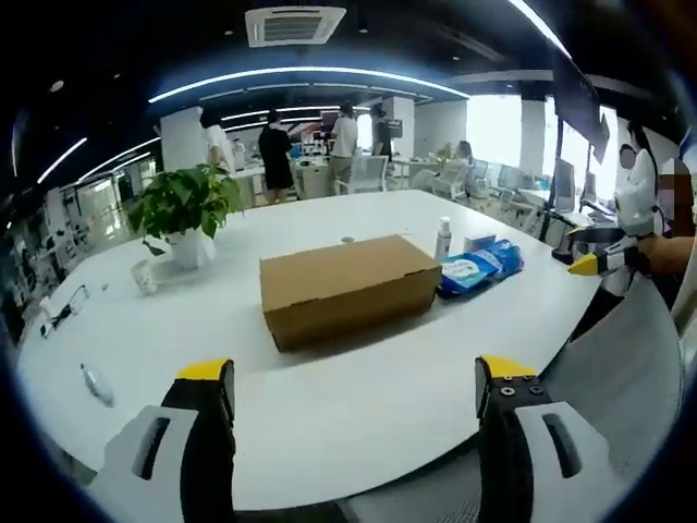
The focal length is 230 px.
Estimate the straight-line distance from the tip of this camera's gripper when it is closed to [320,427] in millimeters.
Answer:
188

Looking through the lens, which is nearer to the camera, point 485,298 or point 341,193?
point 485,298

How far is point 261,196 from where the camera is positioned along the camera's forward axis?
10.301 feet

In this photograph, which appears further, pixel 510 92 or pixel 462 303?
pixel 510 92

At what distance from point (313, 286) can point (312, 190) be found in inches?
117.28

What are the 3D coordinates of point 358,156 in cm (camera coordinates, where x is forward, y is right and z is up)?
(233.2, 2.2, 112.6)

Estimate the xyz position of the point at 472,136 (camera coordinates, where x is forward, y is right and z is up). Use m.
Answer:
(4.704, 2.926, 3.123)

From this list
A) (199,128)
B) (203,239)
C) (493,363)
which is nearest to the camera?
(493,363)

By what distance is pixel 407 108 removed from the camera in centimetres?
545.7

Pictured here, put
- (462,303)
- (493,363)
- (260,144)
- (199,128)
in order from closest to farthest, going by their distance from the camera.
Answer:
(493,363), (462,303), (260,144), (199,128)

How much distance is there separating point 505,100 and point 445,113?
1959 mm

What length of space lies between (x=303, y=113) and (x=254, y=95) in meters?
1.67

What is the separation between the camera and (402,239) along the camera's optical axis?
1.581ft

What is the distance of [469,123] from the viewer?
462.8 cm

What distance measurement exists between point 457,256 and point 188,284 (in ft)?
2.31

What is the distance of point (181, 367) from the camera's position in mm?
273

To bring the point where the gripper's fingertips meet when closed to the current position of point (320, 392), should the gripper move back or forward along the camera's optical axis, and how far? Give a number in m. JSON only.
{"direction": "forward", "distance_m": 0.147}

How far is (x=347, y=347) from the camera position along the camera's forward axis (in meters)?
0.35

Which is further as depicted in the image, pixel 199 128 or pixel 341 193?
pixel 199 128

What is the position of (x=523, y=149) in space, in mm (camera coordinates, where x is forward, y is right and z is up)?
(3597, 3616, 2389)

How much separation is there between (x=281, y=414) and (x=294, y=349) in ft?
0.39

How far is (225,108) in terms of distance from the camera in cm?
439.7

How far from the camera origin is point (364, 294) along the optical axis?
1.112 ft

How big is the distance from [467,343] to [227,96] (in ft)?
19.82

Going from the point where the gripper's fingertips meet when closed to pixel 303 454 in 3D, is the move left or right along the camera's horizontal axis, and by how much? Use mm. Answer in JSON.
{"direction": "left", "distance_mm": 59}

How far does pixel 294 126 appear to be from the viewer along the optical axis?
5417 millimetres

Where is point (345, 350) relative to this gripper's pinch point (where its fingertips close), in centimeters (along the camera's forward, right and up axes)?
(21.5, -1.5, -9.0)
